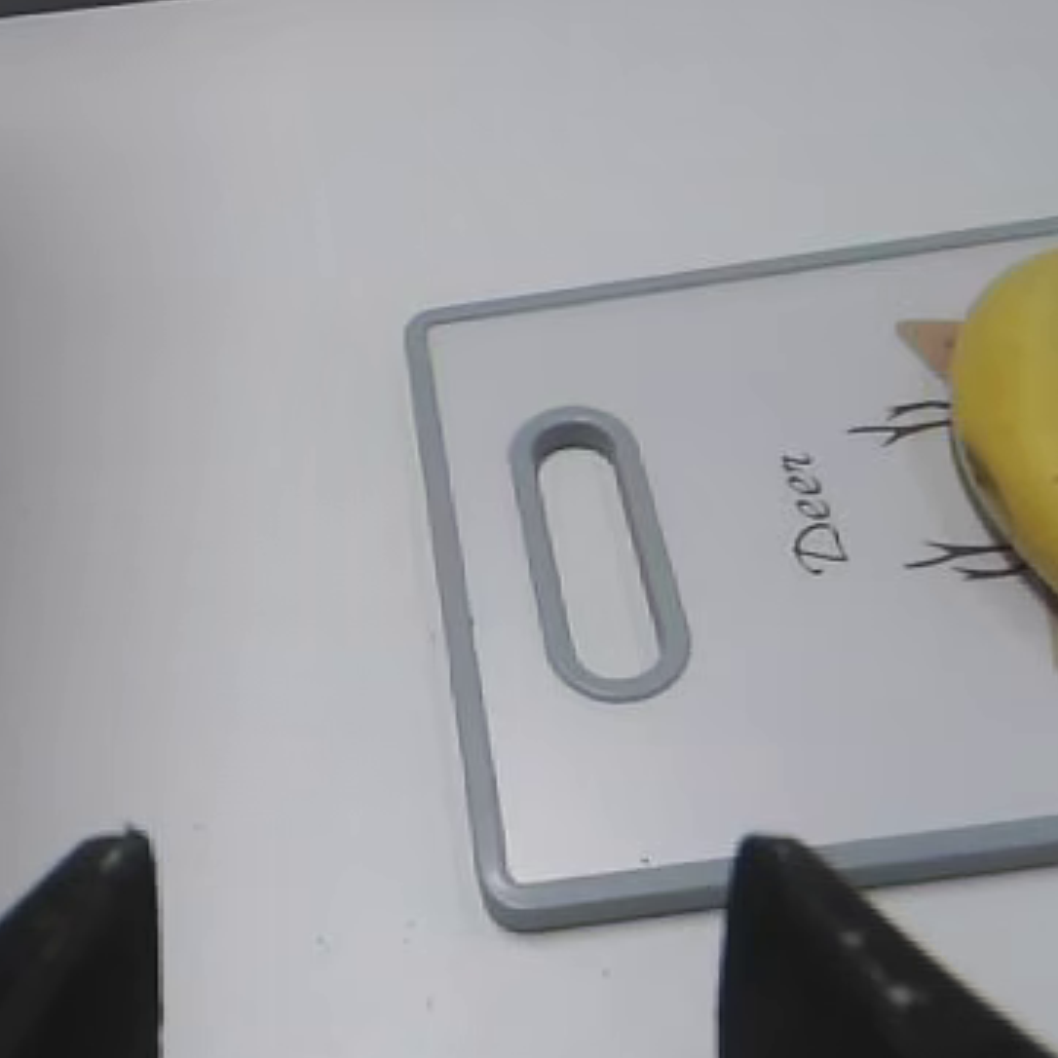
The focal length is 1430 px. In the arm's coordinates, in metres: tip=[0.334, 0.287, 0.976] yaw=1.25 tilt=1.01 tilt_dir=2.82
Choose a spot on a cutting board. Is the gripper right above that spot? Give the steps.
Cutting board: pixel (755, 799)
Going straight down, the gripper lands: below the picture
Offset right in the picture ≈ 0.085 m
Offset up in the picture ≈ 0.127 m
Picture right, in the arm's axes = (cos(yaw), sin(yaw)) = (cos(1.25), sin(1.25)) = (0.315, 0.949)
Picture up, in the arm's axes = (-sin(yaw), cos(yaw)) = (-0.949, 0.315)
Move = offset right × picture right + offset up × picture up = 0.085 × (0.315, 0.949) + 0.127 × (-0.949, 0.315) = (-0.094, 0.121) m
Goal = tip + move = (0.334, 0.287) + (-0.094, 0.121) = (0.240, 0.408) m
Length of the move = √((-0.094)² + 0.121²) = 0.153 m
Lined up (within 0.02 m)? 0.153 ≥ 0.02, so no
